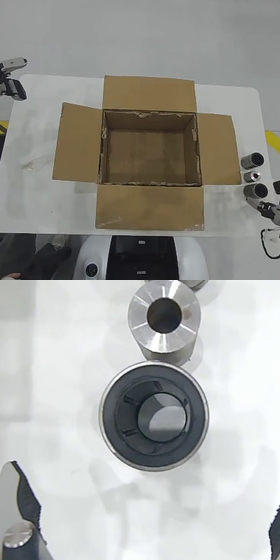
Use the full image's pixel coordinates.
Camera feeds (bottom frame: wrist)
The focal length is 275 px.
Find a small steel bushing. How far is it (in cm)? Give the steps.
Position in the image: (163, 322)
Edges: (129, 312), (198, 326)
Size in the image = √((198 - 129)² + (326 - 312)²) = 70 px
Physical size ≈ 3.7 cm
Depth = focal length × physical size / size in the image = 275 × 3.7 / 70 = 14.5 cm
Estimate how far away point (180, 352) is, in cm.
14.9
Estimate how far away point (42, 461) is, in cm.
20.1
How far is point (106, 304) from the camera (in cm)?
18.9
